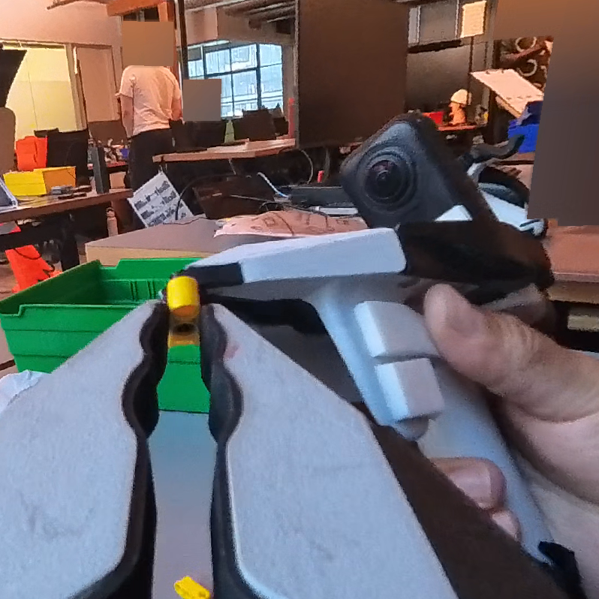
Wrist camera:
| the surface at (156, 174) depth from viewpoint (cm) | 363.0 |
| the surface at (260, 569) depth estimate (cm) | 6.9 |
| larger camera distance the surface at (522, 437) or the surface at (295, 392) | surface at (522, 437) |
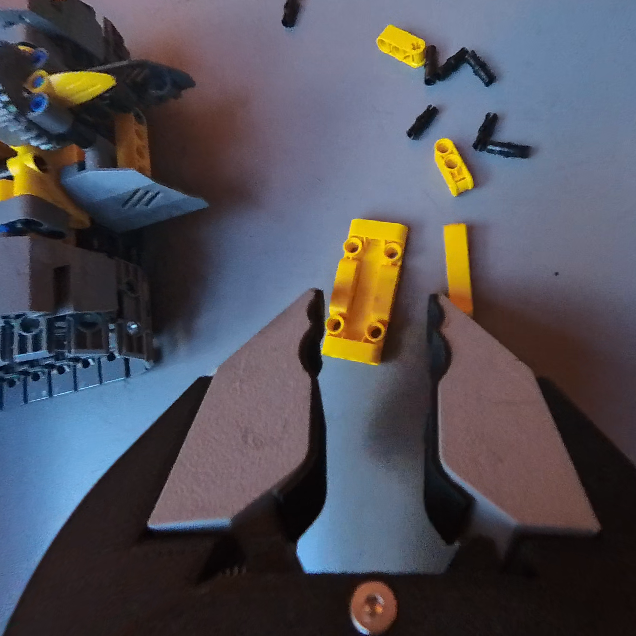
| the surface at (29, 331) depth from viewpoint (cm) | 14.2 |
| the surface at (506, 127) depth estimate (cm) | 15.8 |
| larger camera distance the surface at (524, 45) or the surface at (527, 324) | surface at (524, 45) |
